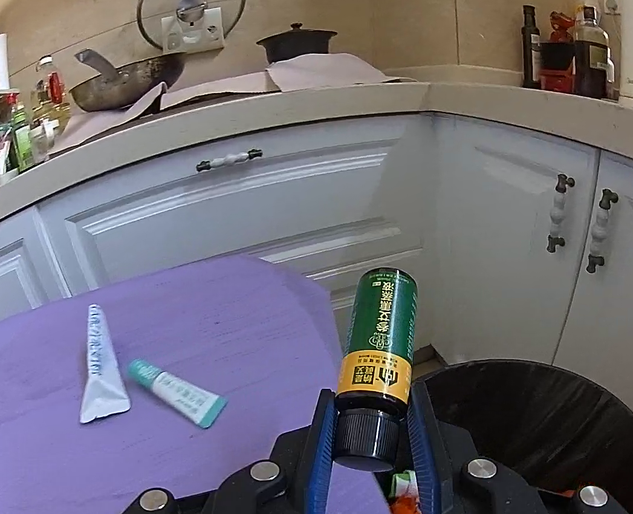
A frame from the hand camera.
Operator: Tell me how far it is between the spot at pixel column 548, row 183 and the spot at pixel column 305, row 113. Report lengths in mm. No need to be exact. Write numbers in words.
Robot: Four hundred fifteen millimetres
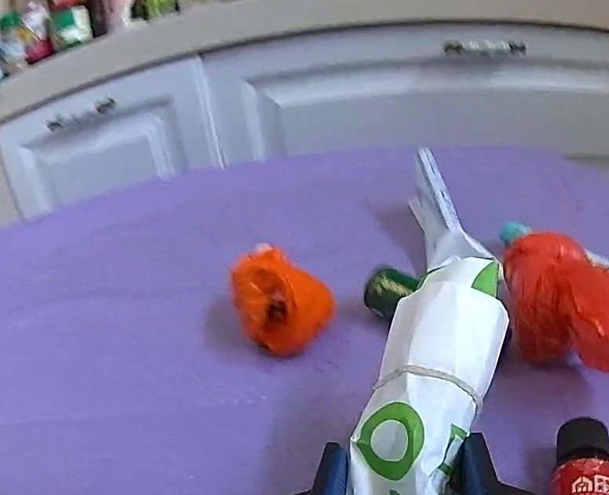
Operator: Tell me how far it is between the spot at pixel column 81, row 216 and the spot at pixel column 196, row 70. Report lengths in mm. No need to be exact. Write numbers in words.
Robot: Three hundred seven millimetres
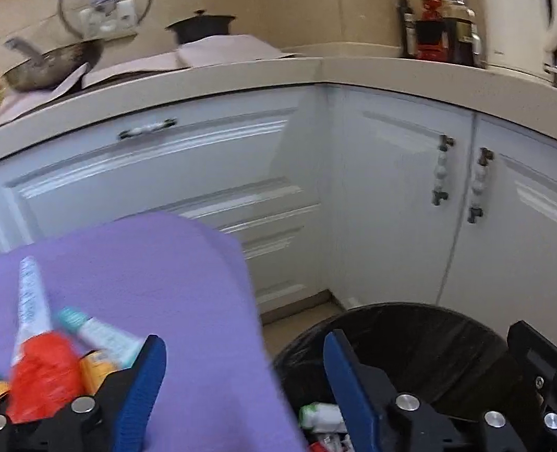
Operator: Tell me how far it is between the spot at pixel column 179, row 122 and the spot at pixel column 437, row 19. Report lengths in mm. No need to be exact. Write numbers in words.
Robot: Seven hundred fifty-eight millimetres
